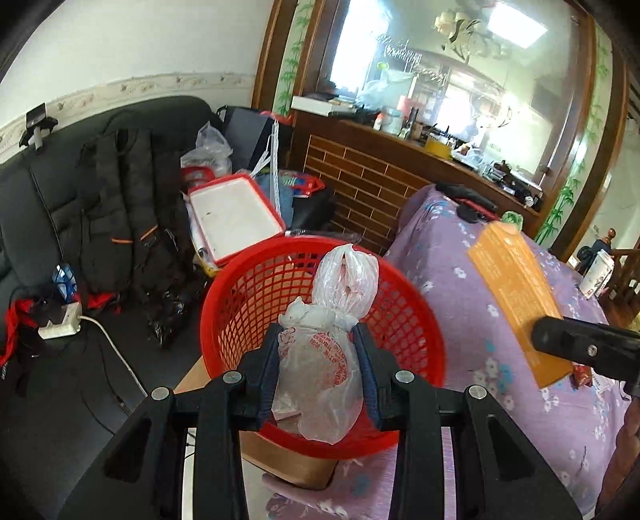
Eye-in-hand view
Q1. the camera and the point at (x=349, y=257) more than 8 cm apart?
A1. yes

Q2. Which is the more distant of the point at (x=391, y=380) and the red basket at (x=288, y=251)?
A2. The red basket at (x=288, y=251) is farther.

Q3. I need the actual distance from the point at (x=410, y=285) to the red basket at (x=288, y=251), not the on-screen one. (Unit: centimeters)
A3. I get 13.1 cm.

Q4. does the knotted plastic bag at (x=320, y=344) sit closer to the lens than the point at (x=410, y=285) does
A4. yes

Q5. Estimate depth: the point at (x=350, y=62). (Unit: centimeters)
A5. 91.3 cm from the camera.

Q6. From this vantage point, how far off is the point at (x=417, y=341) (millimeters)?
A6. Estimated at 223 mm.

